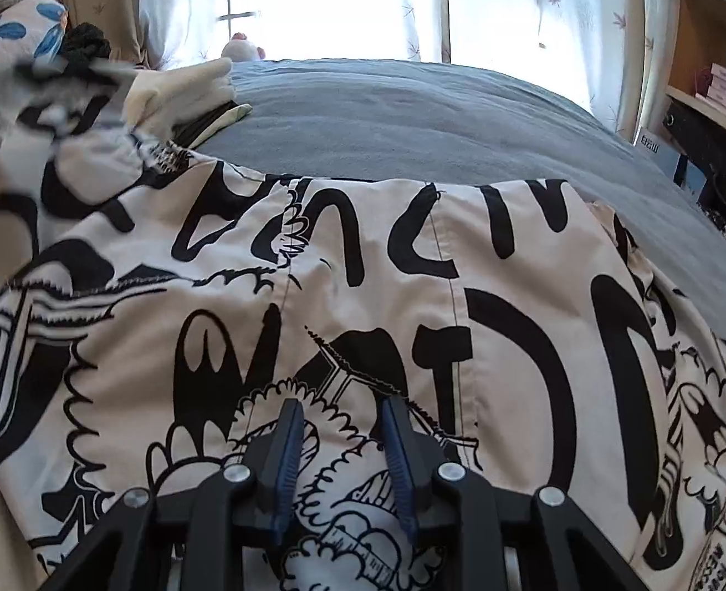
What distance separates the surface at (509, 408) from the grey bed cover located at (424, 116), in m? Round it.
~0.42 m
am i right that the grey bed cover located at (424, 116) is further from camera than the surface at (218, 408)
yes
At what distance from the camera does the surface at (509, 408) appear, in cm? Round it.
~11 cm
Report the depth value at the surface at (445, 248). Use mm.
~160 mm
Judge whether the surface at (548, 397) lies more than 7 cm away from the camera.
yes
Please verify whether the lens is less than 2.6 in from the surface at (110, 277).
no
